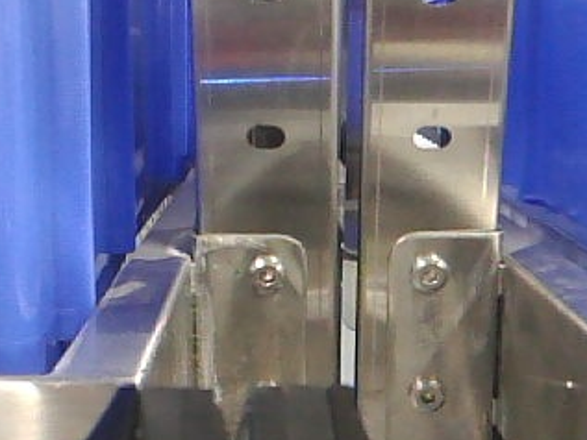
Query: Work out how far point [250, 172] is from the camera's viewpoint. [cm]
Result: About 31.9 cm from the camera.
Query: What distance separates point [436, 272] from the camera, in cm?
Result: Point [436, 272] sits about 33.8 cm away.
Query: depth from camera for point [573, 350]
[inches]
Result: It's roughly 11.5 in from the lens.
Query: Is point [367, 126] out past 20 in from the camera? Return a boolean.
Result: false
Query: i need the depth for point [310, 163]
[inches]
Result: Roughly 12.6 in from the viewpoint.
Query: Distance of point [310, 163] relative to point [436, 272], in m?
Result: It comes to 0.062 m.
